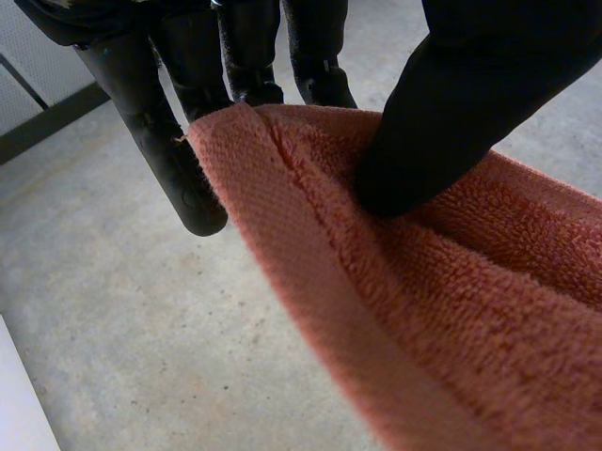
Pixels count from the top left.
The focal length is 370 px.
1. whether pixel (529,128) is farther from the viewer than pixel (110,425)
yes
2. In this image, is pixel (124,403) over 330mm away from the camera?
yes
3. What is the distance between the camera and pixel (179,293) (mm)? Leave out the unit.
832
